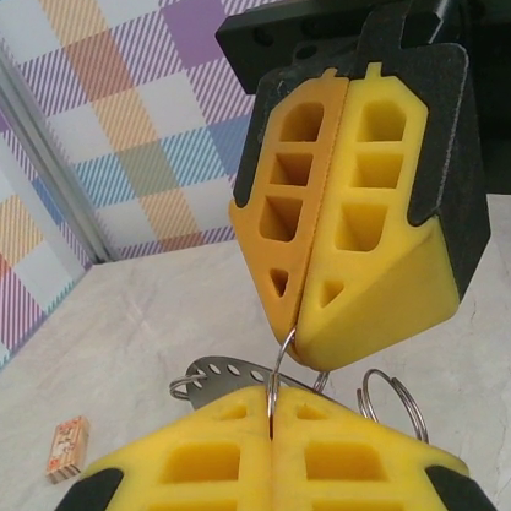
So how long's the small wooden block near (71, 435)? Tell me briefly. Looks like 59 mm.
